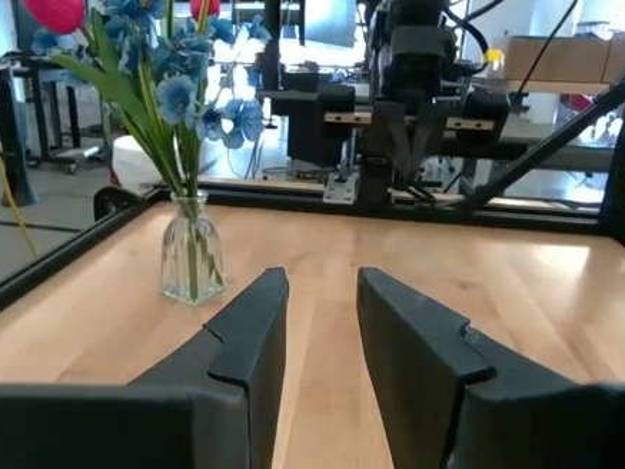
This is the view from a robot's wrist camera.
Query: Suppose a robot drags the vase a little to the left. Relative to the image, is that away from the centre or toward the centre?
Result: away from the centre
Query: To push the vase out of the shot without it ever being centred, should the camera turn right or left?
Result: right
